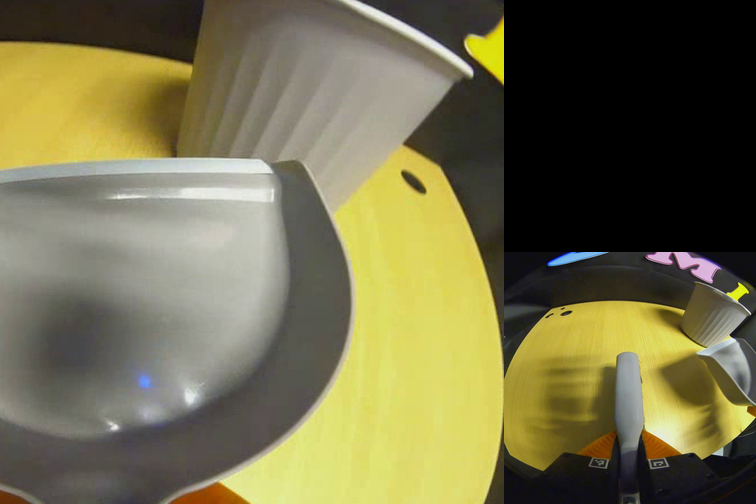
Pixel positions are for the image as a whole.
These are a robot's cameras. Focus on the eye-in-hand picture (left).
How much distance separates the camera from the grey dustpan seen at [102, 305]? Use meters. Tell me briefly.
Answer:
Roughly 0.138 m from the viewpoint.
How much distance separates the camera from the white ribbed bin seen at [300, 98]? Use meters. Tell me briefly.
Answer:
Roughly 0.238 m from the viewpoint.
How much distance separates the camera from the surface at [363, 290]? Use meters. Tell me briefly.
Answer:
Roughly 0.371 m from the viewpoint.
How much distance separates the camera from the surface at [9, 347]? Use meters. Tell me briefly.
Answer:
Roughly 0.117 m from the viewpoint.
How much distance separates the camera from the surface at [22, 448]? Use meters. Tell me briefly.
Answer:
Roughly 0.092 m from the viewpoint.
How much distance separates the camera from the surface at [16, 385]? Use meters. Tell me briefly.
Answer:
Roughly 0.111 m from the viewpoint.
I'd like to know the distance between the surface at [328, 334] and the grey dustpan seen at [102, 305]. Use meters. Tell me briefly.
Answer:
Around 0.093 m.
